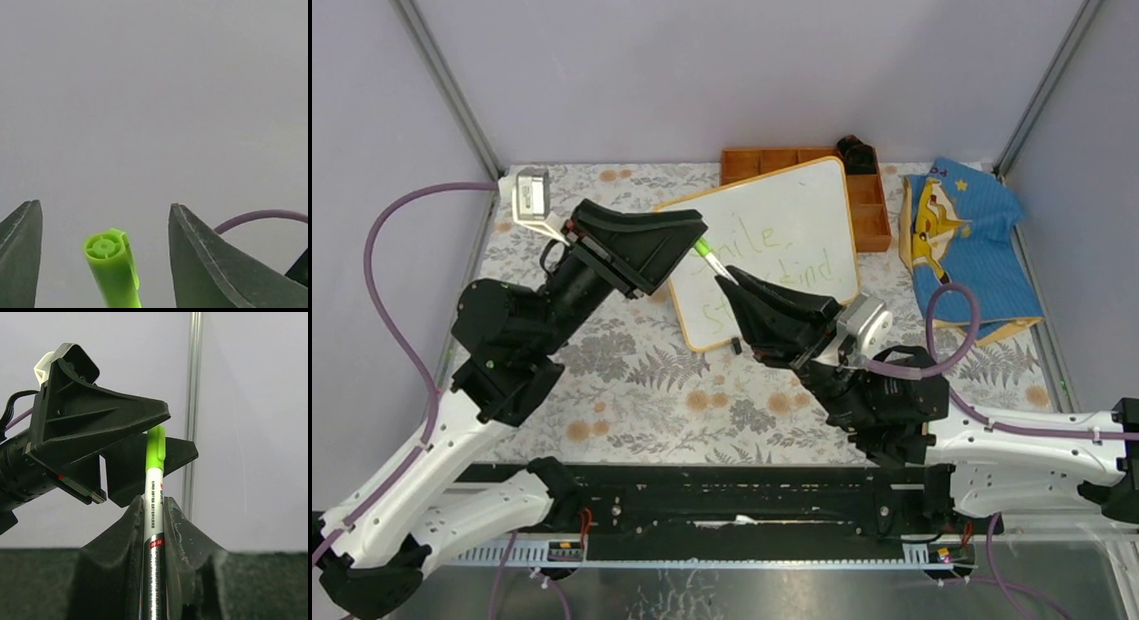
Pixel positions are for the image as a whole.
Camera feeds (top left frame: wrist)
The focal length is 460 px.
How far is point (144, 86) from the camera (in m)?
0.79
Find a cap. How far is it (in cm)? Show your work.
Location: (113, 272)
Endpoints: (99, 288), (138, 276)
Size in pixels = sqrt((138 - 99)**2 + (288 - 276)**2) = 41 px
Physical size ~ 1.2 cm
Distance = focal length * physical size / size in pixels = 460 * 1.2 / 41 = 13.5 cm
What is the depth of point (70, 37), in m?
0.81
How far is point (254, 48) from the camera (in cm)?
74.5
